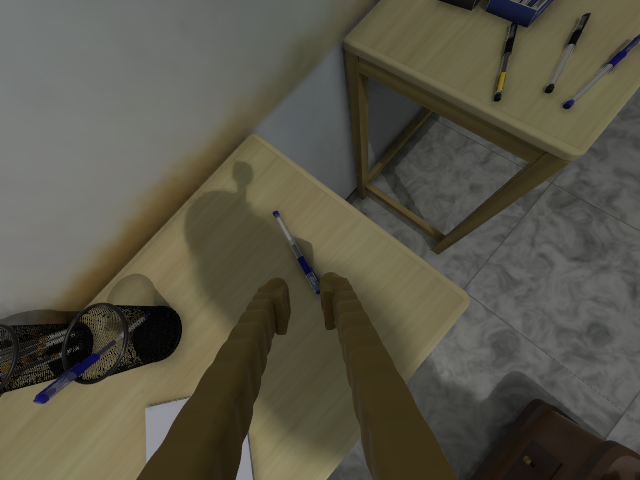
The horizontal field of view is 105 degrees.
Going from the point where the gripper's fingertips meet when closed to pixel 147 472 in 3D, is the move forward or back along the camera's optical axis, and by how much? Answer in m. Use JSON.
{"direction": "back", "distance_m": 0.163}

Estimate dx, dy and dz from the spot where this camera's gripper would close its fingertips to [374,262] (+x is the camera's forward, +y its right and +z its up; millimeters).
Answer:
(124, 92, 22)

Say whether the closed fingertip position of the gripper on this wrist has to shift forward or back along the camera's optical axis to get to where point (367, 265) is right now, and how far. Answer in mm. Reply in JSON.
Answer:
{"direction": "forward", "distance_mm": 125}

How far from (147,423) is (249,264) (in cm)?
26.4

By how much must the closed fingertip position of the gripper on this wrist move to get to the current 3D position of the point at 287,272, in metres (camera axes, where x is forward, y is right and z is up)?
(0.145, -0.036, 0.004)

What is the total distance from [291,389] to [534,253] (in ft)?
3.67

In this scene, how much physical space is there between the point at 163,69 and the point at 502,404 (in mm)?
1306

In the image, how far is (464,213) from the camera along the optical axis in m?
1.07

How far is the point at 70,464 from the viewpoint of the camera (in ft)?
1.18

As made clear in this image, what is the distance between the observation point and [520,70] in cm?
39.3

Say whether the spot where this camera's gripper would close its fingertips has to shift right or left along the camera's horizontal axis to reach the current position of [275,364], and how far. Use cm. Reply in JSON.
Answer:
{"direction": "left", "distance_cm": 4.8}

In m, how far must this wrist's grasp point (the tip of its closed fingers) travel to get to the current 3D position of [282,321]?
0.04

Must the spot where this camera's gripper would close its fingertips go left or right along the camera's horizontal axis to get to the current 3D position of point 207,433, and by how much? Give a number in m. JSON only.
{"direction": "left", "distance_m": 0.021}

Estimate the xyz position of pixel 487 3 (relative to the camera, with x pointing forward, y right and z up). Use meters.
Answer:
(0.437, 0.299, 0.422)

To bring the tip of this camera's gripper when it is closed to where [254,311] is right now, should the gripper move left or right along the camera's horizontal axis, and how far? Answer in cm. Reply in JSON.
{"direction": "left", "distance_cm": 3.1}

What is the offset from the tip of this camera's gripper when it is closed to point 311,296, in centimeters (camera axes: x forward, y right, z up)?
(12.9, 0.1, -2.8)

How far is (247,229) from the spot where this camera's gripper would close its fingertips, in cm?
21.7

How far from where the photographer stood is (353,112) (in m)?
0.65

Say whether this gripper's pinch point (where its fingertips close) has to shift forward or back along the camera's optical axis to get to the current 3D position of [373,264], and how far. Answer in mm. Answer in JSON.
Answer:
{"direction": "forward", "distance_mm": 124}

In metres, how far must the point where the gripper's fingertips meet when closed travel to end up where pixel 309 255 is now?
0.15
